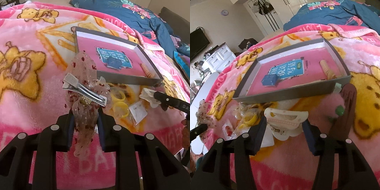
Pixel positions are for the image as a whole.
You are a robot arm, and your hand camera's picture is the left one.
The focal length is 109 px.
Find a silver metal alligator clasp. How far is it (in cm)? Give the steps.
Position in the image: (85, 90)
Edges: (63, 78), (104, 106)
Size in the image = sqrt((104 - 63)^2 + (106 - 78)^2) = 50 px
Actual size: about 4.5 cm
Distance = focal length * actual size / size in the image = 109 * 4.5 / 50 = 9.8 cm
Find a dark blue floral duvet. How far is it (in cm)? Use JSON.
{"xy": [135, 12], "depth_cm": 57.3}
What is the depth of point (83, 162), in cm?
12.9
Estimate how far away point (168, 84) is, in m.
0.373
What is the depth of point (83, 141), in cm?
9.1
